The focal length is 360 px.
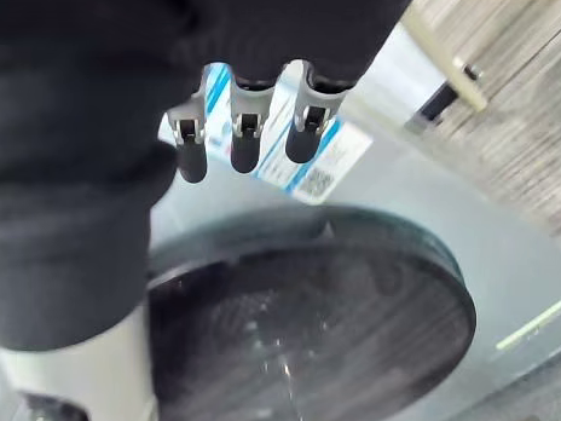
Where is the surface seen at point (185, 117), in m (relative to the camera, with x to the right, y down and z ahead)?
(-0.036, -0.035, 0.137)

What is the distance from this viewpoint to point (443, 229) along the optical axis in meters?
0.373

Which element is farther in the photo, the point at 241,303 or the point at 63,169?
the point at 241,303

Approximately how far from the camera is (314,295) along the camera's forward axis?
33.8 centimetres

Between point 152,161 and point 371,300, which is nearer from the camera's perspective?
point 152,161

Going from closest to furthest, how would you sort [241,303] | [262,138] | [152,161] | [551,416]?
[152,161] < [262,138] < [241,303] < [551,416]

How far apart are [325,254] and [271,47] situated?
0.836ft

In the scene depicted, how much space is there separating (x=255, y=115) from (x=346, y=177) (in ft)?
0.542

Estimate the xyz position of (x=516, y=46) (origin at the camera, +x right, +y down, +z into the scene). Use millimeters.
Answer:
(462, -325, 787)

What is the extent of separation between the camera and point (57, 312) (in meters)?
0.060

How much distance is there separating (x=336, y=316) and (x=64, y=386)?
0.325m

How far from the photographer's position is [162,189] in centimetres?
6.7

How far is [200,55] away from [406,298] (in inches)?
14.28

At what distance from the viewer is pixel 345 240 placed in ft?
1.011

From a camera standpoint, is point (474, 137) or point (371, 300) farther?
point (474, 137)

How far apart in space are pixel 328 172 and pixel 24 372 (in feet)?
0.837

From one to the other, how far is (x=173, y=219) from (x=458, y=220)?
26.1 cm

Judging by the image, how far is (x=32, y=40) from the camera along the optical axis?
3.7cm

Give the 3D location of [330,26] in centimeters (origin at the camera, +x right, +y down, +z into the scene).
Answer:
(0.9, -3.4, 6.8)

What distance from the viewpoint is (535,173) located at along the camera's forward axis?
762mm

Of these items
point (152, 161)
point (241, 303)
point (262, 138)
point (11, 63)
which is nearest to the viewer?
point (11, 63)

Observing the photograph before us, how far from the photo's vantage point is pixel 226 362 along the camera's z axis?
0.385 meters

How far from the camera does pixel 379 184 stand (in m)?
0.319
